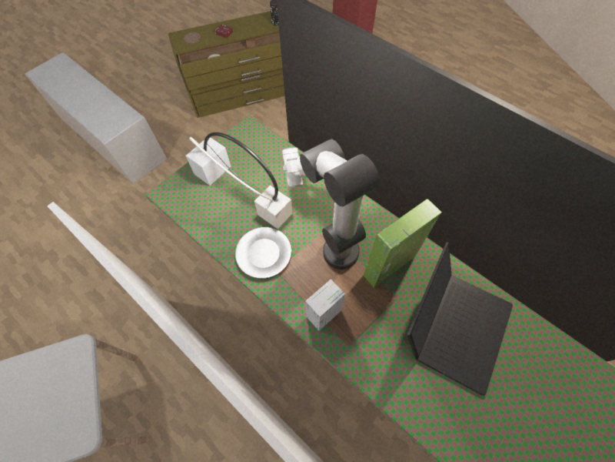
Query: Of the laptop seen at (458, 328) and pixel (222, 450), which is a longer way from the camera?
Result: pixel (222, 450)
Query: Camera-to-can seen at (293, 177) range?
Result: 1.27 meters
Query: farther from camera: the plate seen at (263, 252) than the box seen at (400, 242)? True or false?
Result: true
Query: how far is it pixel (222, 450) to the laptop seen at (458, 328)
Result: 1.23 meters
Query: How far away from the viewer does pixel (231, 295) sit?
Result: 2.03 meters
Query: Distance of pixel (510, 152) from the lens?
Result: 1.12 meters
